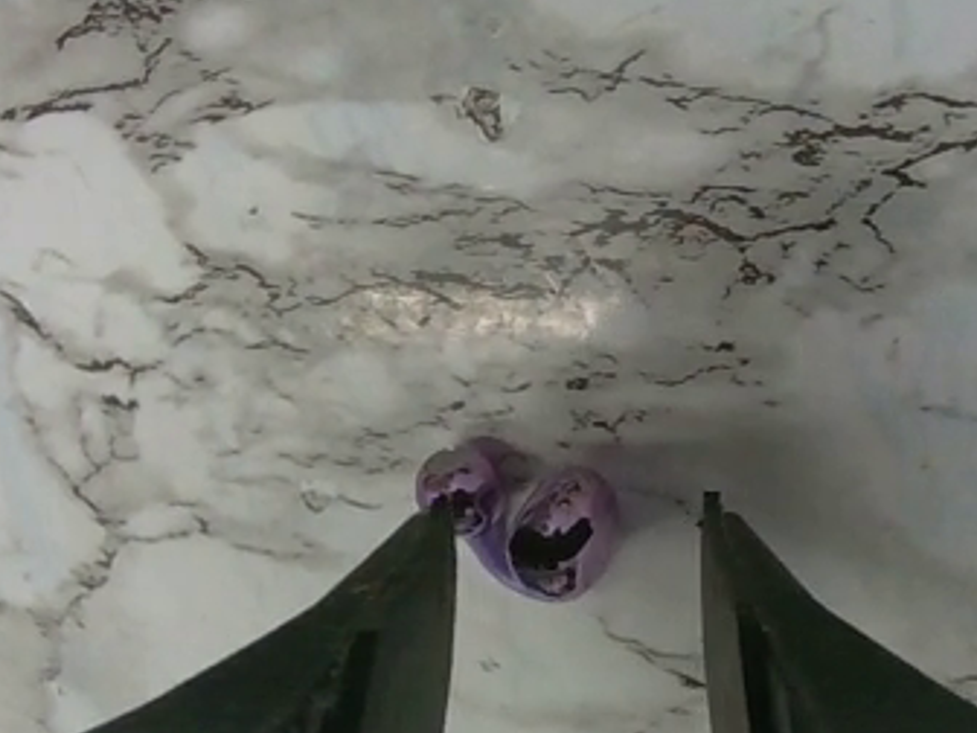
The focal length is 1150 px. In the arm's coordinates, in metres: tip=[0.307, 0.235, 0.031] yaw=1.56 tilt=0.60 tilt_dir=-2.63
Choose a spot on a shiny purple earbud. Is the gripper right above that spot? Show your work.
Shiny purple earbud: pixel (553, 545)
Where the gripper would land: (602, 513)
Gap right in the picture ≈ -0.006 m
Gap up in the picture ≈ -0.004 m
Picture right, in the arm's axes = (cos(yaw), sin(yaw)) = (cos(1.56), sin(1.56)) = (0.011, 1.000)
Picture up, in the arm's axes = (-sin(yaw), cos(yaw)) = (-1.000, 0.011)
Move = gap right * picture right + gap up * picture up = -0.006 * (0.011, 1.000) + (-0.004) * (-1.000, 0.011) = (0.004, -0.006) m
Goal = tip + move = (0.307, 0.235) + (0.004, -0.006) = (0.311, 0.229) m
Distance to move = sqrt(0.004^2 + (-0.006)^2) = 0.007 m
Lined up (within 0.02 m)? 0.007 < 0.02, so yes
